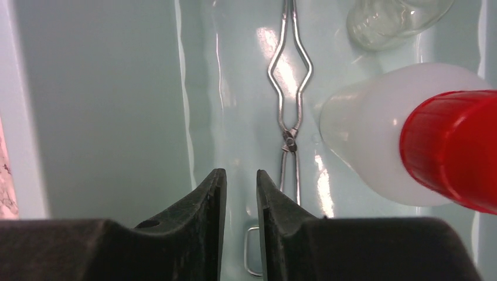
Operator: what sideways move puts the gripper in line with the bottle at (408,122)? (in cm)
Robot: Right 5.7 cm.
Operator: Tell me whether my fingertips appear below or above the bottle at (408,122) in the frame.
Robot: Below.
